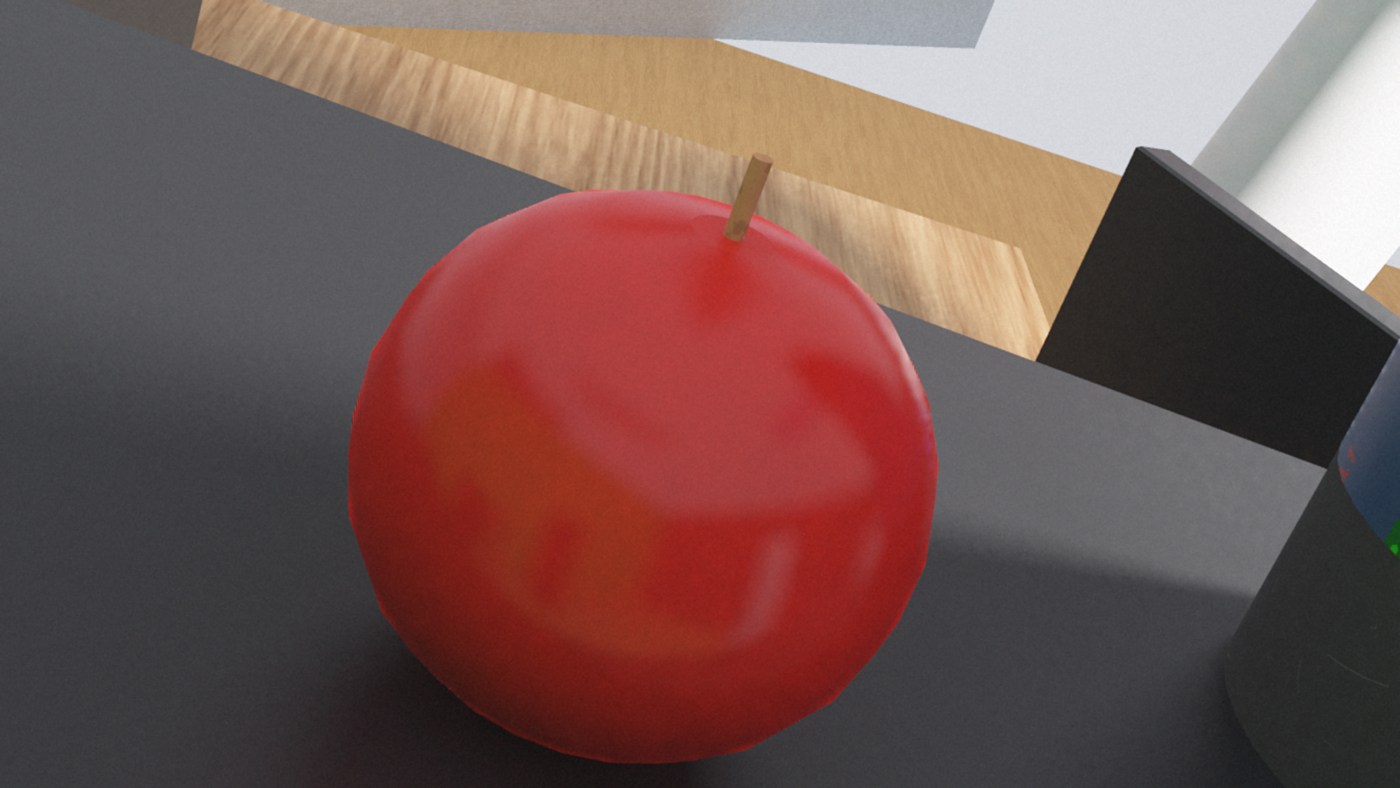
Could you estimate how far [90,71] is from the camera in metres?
0.372

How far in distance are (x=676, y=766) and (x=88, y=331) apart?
4.45 inches

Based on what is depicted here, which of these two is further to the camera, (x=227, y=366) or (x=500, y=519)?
(x=227, y=366)

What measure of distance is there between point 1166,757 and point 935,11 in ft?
17.105

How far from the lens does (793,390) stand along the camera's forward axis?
0.690 feet

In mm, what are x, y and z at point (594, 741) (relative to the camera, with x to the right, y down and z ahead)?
(-12, 39, 221)

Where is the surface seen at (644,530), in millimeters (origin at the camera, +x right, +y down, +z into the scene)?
(-6, 14, 204)

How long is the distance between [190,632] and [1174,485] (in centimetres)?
20.6

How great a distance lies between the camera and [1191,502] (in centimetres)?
37.0

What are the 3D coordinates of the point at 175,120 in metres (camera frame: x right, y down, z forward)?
(-0.098, -0.051, 0.365)

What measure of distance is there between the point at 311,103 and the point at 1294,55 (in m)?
0.426

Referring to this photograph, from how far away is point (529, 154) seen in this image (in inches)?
49.81

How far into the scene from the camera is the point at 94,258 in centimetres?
30.9

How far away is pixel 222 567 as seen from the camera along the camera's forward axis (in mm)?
250

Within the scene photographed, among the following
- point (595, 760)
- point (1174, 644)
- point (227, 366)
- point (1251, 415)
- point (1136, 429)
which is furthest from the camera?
point (1251, 415)

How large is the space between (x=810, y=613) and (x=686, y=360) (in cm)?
3.1

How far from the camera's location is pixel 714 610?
0.680ft

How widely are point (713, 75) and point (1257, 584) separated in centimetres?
425.6

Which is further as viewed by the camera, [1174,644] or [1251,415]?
[1251,415]

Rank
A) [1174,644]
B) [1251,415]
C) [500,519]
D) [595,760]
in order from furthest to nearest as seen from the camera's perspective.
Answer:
[1251,415], [1174,644], [595,760], [500,519]

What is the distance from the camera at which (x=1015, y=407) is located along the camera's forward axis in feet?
1.249

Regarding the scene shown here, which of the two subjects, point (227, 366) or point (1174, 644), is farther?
point (1174, 644)

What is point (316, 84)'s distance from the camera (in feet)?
4.090
